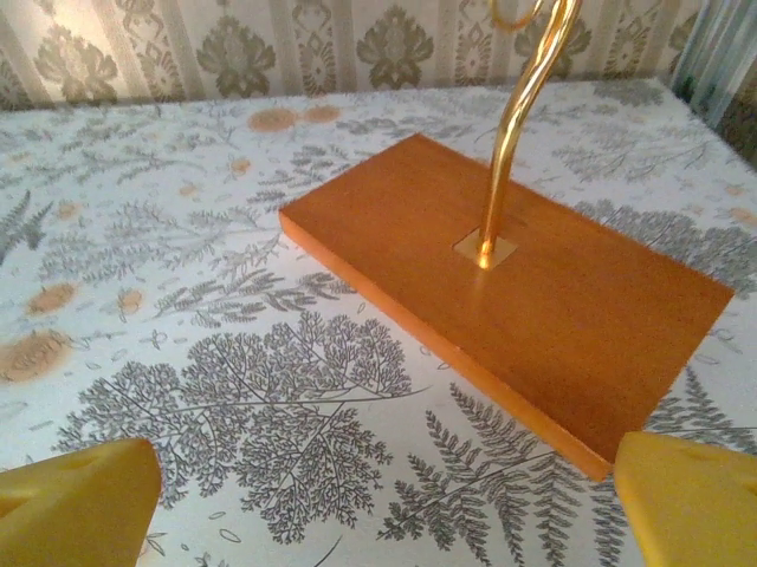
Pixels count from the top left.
The thick brownish-orange board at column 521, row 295, relative to the gripper: left side or right side? -> Right.
fingertips to the thick brownish-orange board, forward component along the approach axis only? -> About 131 mm.
